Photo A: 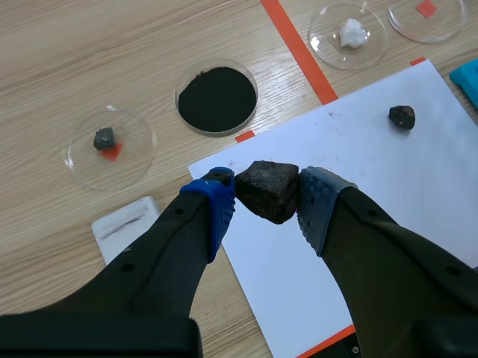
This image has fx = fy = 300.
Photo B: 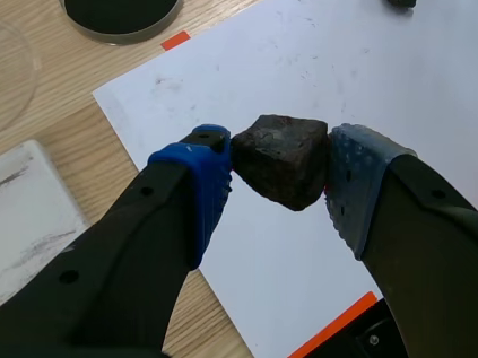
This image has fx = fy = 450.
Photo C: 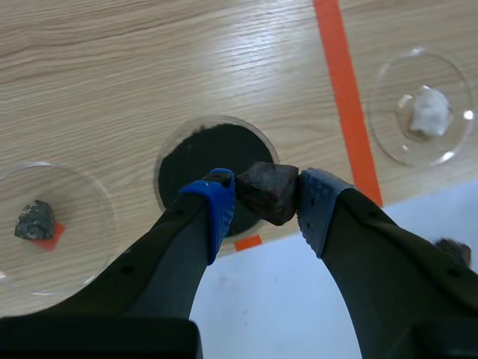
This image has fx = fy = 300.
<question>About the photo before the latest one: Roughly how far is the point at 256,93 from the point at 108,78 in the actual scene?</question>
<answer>10.0 centimetres</answer>
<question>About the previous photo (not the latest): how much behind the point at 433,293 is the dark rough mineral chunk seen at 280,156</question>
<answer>3.6 centimetres</answer>
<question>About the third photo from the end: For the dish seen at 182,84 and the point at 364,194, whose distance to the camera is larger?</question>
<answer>the dish seen at 182,84</answer>
